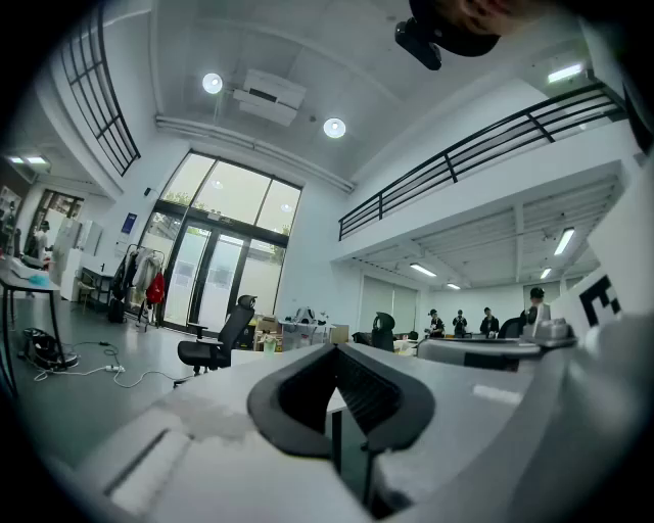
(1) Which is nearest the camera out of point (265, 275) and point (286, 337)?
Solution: point (286, 337)
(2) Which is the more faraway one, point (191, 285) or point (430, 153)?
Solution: point (191, 285)
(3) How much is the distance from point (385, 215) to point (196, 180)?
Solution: 4.7 m
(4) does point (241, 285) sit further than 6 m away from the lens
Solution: no
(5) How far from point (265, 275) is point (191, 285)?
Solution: 1.7 m
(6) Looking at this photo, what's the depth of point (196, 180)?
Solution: 2.9 m
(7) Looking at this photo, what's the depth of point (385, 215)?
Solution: 2.9 m
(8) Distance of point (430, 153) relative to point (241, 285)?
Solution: 4.7 m
